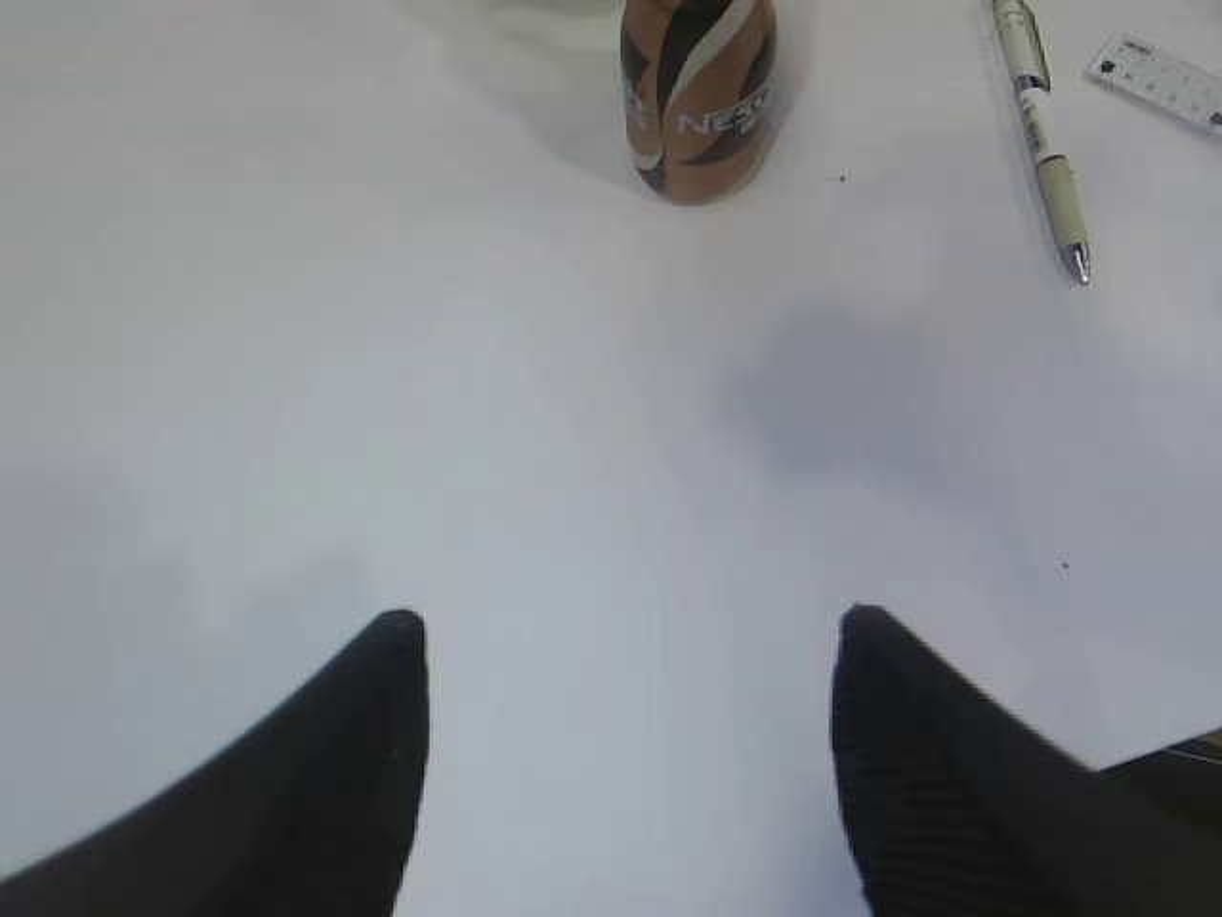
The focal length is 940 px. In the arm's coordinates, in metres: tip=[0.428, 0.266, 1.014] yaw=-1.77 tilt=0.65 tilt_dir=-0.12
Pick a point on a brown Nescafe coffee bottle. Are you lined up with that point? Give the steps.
Brown Nescafe coffee bottle: at (697, 58)
Where the gripper would land if lowered straight down: (660, 687)
Offset right in the image ~ 0.014 m
Offset up in the image ~ 0.197 m
Image right, in the arm's axes = (cos(yaw), sin(yaw)) = (cos(-1.77), sin(-1.77)) = (-0.198, -0.980)
Image up, in the arm's axes = (-sin(yaw), cos(yaw)) = (0.980, -0.198)
Move = offset right * image right + offset up * image up = 0.014 * (-0.198, -0.980) + 0.197 * (0.980, -0.198) = (0.190, -0.053) m
Target = tip + move = (0.428, 0.266) + (0.190, -0.053) = (0.618, 0.213) m
Length of the move = sqrt(0.190**2 + (-0.053)**2) = 0.197 m
Lined up (within 0.02 m)? 0.197 >= 0.02, so no
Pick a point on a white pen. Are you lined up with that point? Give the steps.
White pen: at (1028, 100)
Where the gripper would land if lowered straight down: (660, 687)
Offset right in the image ~ 0.155 m
Offset up in the image ~ 0.241 m
Image right, in the arm's axes = (cos(yaw), sin(yaw)) = (cos(-1.77), sin(-1.77)) = (-0.198, -0.980)
Image up, in the arm's axes = (-sin(yaw), cos(yaw)) = (0.980, -0.198)
Move = offset right * image right + offset up * image up = 0.155 * (-0.198, -0.980) + 0.241 * (0.980, -0.198) = (0.205, -0.200) m
Target = tip + move = (0.428, 0.266) + (0.205, -0.200) = (0.633, 0.066) m
Length of the move = sqrt(0.205**2 + (-0.200)**2) = 0.286 m
Lined up (within 0.02 m)? 0.286 >= 0.02, so no
